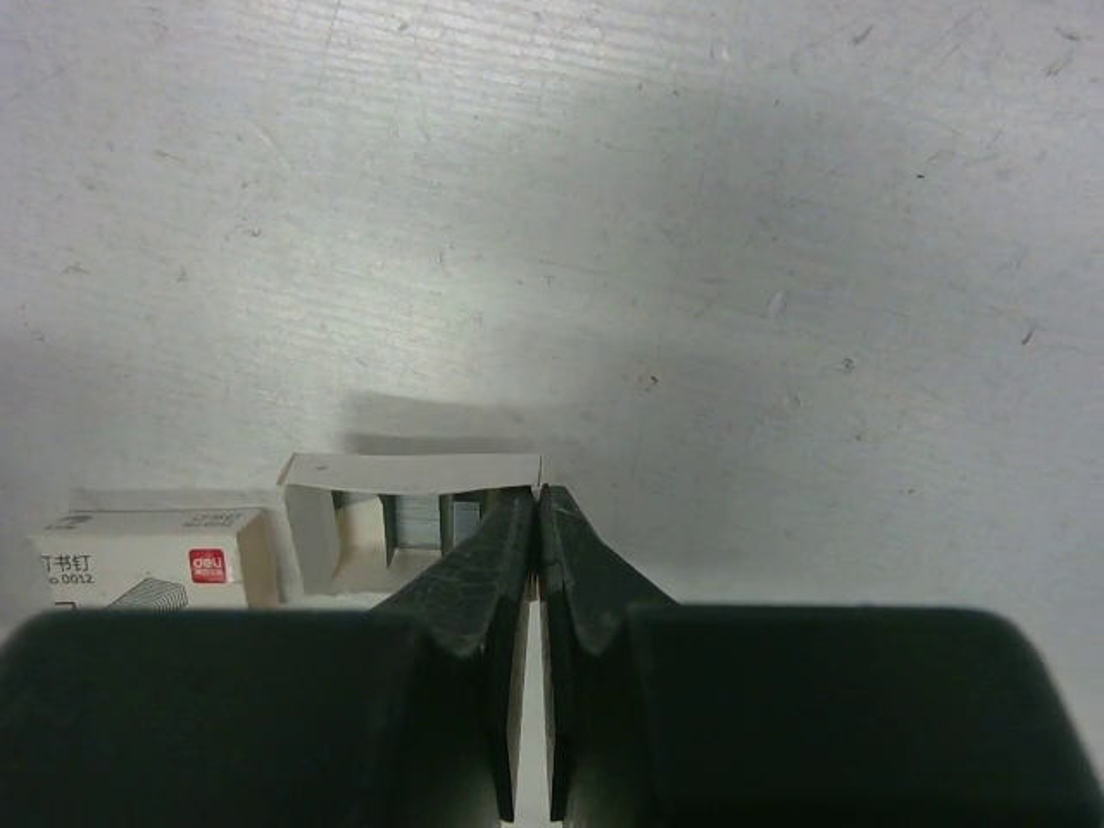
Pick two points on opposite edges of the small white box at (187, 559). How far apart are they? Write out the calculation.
True size ≈ 5.2 cm
Opposite edges: (42, 561), (271, 558)
Apparent size = √((271 − 42)² + (561 − 558)²) = 229 px
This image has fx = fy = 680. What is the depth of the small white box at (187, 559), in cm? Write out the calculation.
Depth = focal length × true size / apparent size = 680 × 5.2 / 229 = 15.4 cm
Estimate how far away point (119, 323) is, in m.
0.153
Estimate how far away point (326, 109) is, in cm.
13.4
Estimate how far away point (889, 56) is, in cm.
12.5
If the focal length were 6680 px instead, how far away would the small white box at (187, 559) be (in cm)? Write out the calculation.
Depth = focal length × true size / apparent size = 6680 × 5.2 / 229 = 151.7 cm
